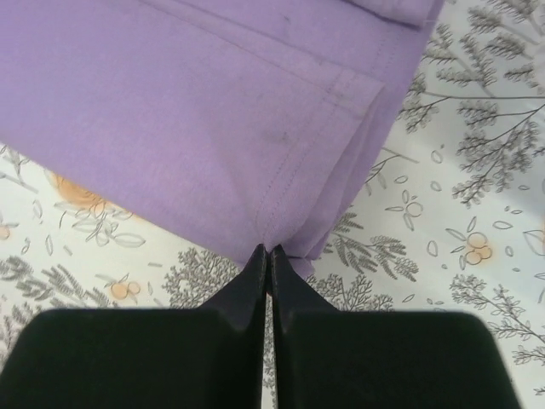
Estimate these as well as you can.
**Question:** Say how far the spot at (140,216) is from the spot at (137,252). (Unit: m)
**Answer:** Roughly 0.03 metres.

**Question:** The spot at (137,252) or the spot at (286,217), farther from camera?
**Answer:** The spot at (137,252).

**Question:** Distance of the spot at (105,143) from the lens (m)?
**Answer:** Roughly 0.19 metres.

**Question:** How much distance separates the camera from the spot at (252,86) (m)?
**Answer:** Roughly 0.17 metres.

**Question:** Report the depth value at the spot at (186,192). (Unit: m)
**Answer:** Roughly 0.19 metres.

